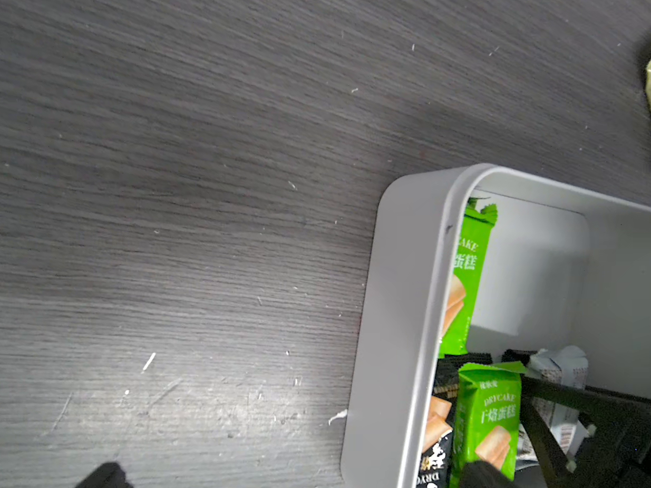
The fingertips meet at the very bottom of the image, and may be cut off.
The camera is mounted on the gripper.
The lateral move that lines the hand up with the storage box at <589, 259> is 22.4 centimeters to the right.
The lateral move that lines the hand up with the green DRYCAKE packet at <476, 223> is 9.9 centimeters to the right.
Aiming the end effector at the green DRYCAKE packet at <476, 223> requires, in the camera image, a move up.
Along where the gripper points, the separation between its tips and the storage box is 17.6 centimeters.
